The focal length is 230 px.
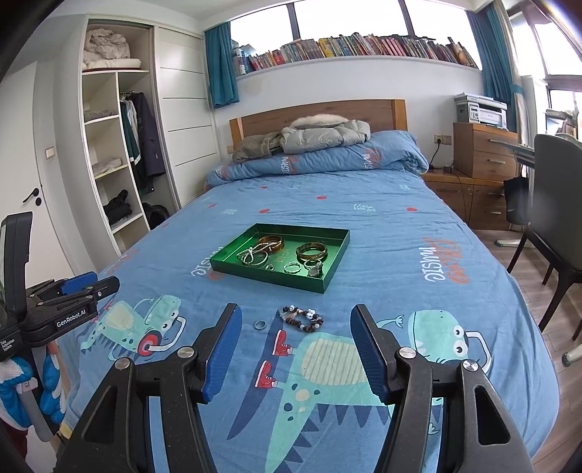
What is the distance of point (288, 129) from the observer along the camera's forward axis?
4.961 feet

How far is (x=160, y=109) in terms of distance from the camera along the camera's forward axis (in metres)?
1.358

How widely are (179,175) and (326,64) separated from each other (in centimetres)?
155.4

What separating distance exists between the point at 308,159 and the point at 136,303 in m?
1.286

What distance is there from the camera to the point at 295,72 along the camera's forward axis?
5.366 ft

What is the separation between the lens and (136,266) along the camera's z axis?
2.207 ft

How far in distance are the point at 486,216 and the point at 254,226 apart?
1.795 metres

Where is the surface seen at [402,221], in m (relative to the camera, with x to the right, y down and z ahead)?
(0.355, -0.051, 0.669)

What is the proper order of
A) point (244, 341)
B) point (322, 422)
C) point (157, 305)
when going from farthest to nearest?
point (157, 305) > point (244, 341) > point (322, 422)

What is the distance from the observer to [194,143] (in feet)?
5.919

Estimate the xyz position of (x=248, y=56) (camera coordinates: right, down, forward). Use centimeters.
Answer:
(-41.6, -174.6, 167.0)

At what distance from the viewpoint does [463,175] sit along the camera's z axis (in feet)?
4.447

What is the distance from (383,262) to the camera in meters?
0.483

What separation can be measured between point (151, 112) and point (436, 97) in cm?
233.0

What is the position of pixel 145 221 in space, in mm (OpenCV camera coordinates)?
(-1064, -119, 1416)

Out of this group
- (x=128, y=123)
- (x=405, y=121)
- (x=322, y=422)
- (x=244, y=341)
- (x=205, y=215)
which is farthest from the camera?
(x=405, y=121)

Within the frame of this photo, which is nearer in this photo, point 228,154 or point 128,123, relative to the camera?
point 128,123

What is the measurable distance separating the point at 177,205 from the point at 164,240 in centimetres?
98.9

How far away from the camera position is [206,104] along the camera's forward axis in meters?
1.889

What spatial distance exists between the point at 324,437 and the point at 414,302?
0.898 ft

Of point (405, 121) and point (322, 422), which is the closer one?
point (322, 422)

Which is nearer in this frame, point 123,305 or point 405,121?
point 123,305

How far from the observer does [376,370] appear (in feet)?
0.235
